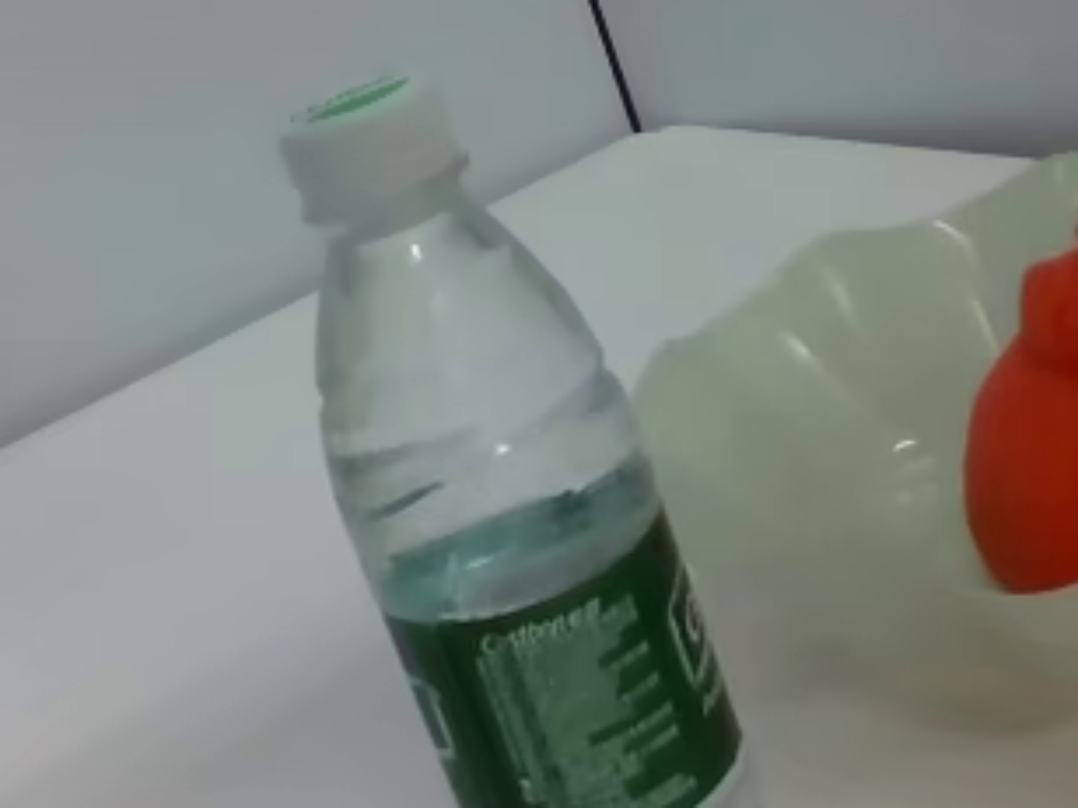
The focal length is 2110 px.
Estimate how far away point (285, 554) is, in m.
0.662
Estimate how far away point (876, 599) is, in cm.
48.4
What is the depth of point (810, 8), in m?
0.863
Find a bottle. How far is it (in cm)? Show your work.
Position in the image: (488, 463)
Edge pixels: (366, 572), (648, 477)
Apparent size = √((648 − 366)² + (572 − 477)²) = 298 px
True size ≈ 5.6 cm
Depth = focal length × true size / apparent size = 2110 × 5.6 / 298 = 39.7 cm
